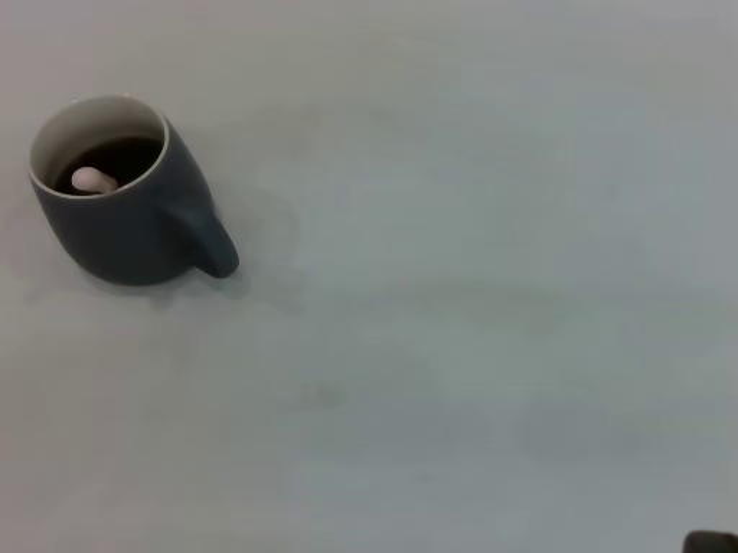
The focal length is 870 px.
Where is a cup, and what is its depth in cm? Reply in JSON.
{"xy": [123, 232], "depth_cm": 51.6}
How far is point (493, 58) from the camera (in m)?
0.673
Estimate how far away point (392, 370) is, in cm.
53.6
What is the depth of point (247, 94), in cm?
65.4
